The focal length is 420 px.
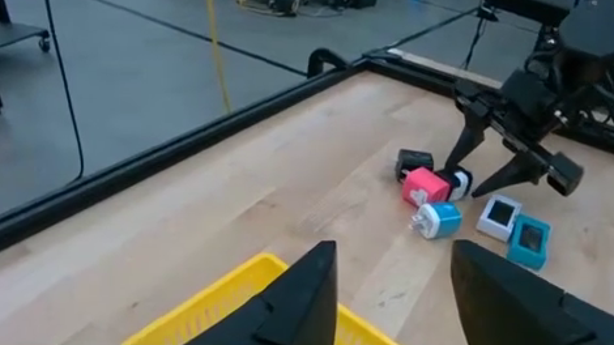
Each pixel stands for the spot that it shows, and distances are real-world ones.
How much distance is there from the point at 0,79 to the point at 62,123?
650 millimetres

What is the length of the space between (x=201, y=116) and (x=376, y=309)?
2.10 metres

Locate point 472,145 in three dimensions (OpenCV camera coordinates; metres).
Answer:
(0.199, -0.032, 0.490)

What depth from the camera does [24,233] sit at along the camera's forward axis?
0.38 meters

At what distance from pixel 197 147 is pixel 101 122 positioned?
1.87 m

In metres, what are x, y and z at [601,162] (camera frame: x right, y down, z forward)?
(0.440, -0.015, 0.586)

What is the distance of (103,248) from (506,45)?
405.1 centimetres

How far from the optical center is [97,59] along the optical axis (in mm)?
2814

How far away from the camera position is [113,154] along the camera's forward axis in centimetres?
193.9

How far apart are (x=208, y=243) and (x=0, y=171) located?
177.7 centimetres

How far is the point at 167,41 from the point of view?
10.612ft

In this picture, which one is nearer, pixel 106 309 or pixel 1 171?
pixel 106 309

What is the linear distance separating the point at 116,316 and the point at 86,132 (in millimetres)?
1987

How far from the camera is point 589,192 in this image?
513 millimetres

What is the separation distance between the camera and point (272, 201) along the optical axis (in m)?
0.45

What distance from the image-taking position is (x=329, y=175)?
0.50 metres

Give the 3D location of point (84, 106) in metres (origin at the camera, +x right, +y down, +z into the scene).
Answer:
(-1.124, -0.335, 2.288)

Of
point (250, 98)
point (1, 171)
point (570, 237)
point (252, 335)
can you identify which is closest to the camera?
point (252, 335)

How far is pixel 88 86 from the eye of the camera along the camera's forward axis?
2481 millimetres

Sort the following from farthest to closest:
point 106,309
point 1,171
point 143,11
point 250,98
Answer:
point 143,11, point 250,98, point 1,171, point 106,309

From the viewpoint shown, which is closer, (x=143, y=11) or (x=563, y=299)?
(x=563, y=299)

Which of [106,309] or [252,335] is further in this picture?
[106,309]

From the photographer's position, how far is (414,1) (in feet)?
17.06
